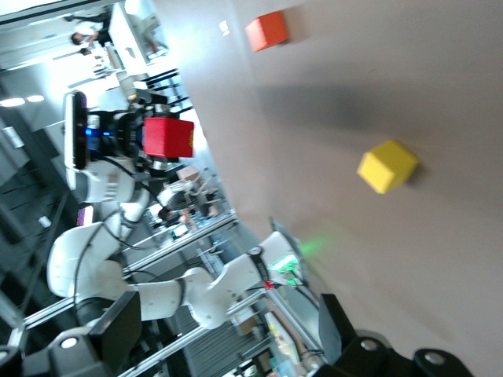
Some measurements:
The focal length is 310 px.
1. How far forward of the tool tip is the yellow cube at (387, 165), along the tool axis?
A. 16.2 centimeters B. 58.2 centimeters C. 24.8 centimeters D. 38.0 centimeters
C.
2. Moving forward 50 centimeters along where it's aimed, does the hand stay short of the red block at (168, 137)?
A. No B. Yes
A.
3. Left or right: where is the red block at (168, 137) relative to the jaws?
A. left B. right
A.
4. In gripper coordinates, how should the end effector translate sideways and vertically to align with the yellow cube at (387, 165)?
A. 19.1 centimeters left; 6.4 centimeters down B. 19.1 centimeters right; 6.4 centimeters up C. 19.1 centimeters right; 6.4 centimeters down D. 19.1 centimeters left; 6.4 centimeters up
B.
